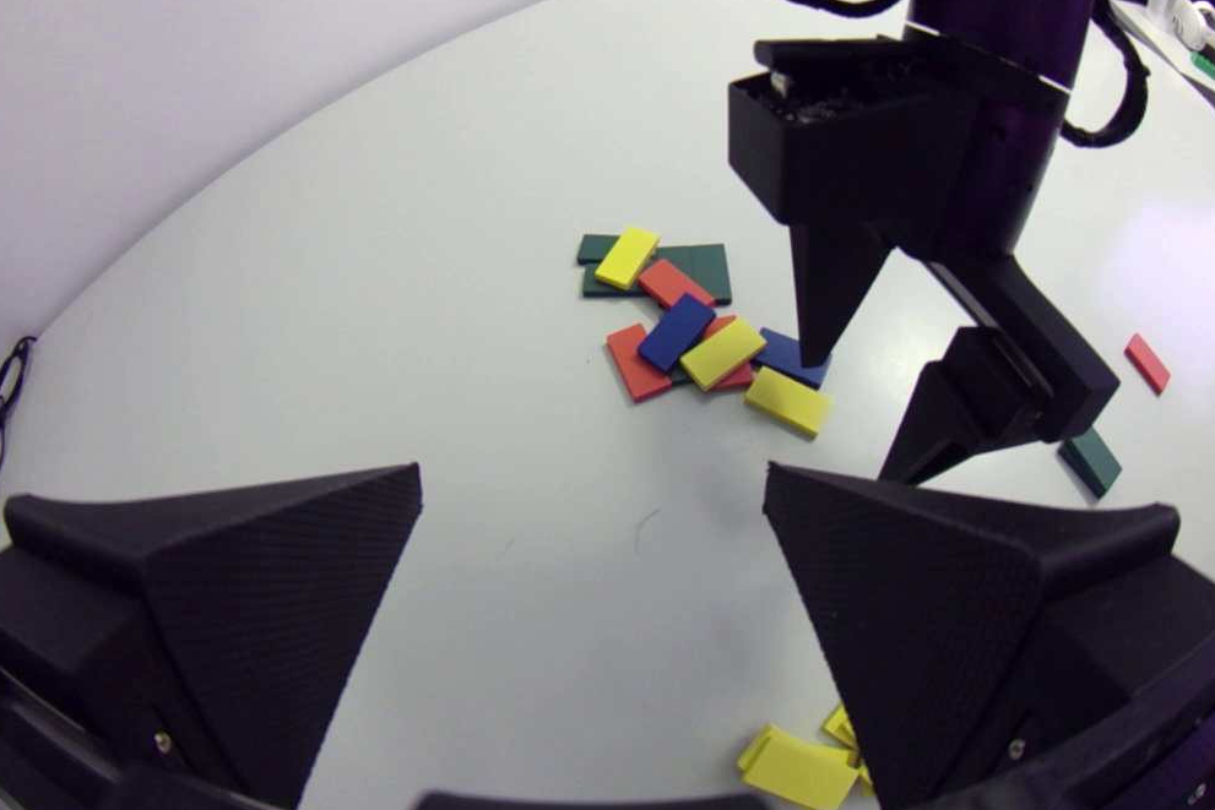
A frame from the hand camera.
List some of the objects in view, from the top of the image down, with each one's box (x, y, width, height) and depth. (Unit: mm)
1. yellow block: [595, 227, 63, 63]; 326 mm
2. dark green block: [576, 234, 43, 31]; 339 mm
3. dark green block: [685, 244, 47, 62]; 317 mm
4. red block: [638, 259, 77, 50]; 309 mm
5. blue block: [638, 294, 77, 77]; 286 mm
6. yellow block: [679, 317, 87, 74]; 277 mm
7. red block: [607, 324, 65, 78]; 283 mm
8. blue block: [754, 328, 76, 62]; 278 mm
9. yellow block: [745, 368, 86, 69]; 262 mm

